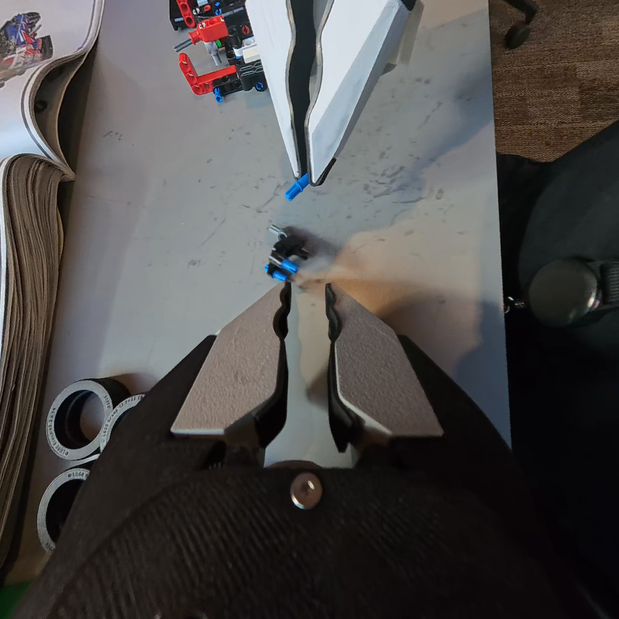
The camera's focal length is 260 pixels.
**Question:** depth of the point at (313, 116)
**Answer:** 0.106 metres

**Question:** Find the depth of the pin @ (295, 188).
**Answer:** 0.129 metres

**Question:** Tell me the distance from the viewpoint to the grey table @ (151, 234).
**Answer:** 0.182 metres

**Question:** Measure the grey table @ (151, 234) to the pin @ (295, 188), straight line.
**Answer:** 0.117 metres

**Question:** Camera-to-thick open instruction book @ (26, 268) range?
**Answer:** 0.164 metres

